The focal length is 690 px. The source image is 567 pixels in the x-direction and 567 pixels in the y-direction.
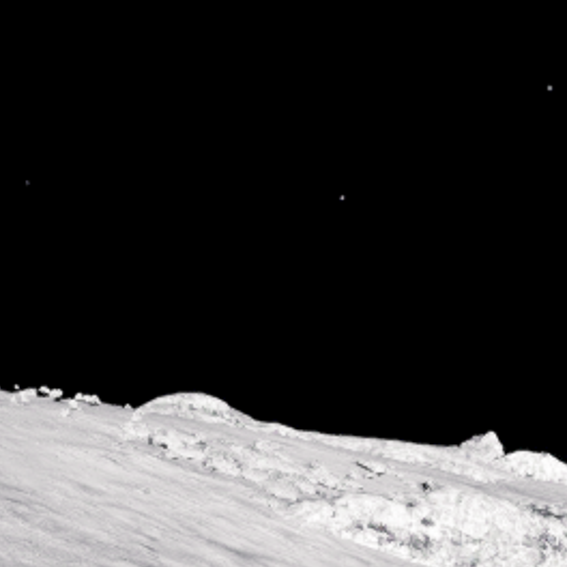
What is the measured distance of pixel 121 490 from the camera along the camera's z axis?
51.4ft

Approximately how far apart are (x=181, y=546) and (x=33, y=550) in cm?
374

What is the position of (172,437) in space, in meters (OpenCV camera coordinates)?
(-3.67, 5.10, 21.59)

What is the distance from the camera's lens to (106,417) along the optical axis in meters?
24.8

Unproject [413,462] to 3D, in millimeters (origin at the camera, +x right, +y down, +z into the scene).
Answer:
(5878, 8835, 33842)

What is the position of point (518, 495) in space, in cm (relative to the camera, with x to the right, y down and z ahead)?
(975, 937, 3121)

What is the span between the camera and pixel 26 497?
12612mm

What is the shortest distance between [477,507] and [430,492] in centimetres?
129

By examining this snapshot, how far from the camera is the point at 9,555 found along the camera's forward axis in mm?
9246

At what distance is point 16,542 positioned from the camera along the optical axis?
32.4 ft

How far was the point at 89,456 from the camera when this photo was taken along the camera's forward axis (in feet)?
58.8

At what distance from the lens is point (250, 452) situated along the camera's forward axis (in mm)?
22975

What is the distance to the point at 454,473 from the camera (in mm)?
32972

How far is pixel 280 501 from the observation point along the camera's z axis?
63.8 ft
